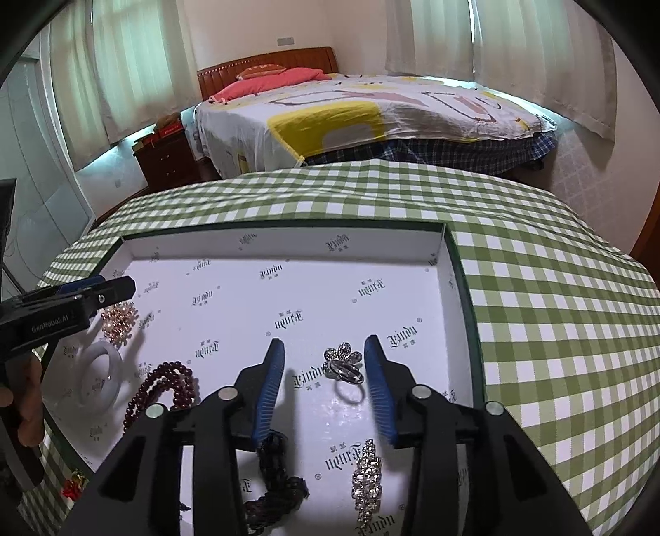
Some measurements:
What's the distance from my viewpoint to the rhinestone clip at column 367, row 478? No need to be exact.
Around 9 centimeters.
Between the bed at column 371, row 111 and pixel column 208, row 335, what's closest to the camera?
Pixel column 208, row 335.
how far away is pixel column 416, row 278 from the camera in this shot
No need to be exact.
Around 17 centimeters.
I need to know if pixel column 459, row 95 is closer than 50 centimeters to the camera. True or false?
False.
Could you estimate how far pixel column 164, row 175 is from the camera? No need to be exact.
Around 163 centimeters.
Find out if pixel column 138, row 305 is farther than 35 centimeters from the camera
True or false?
False.
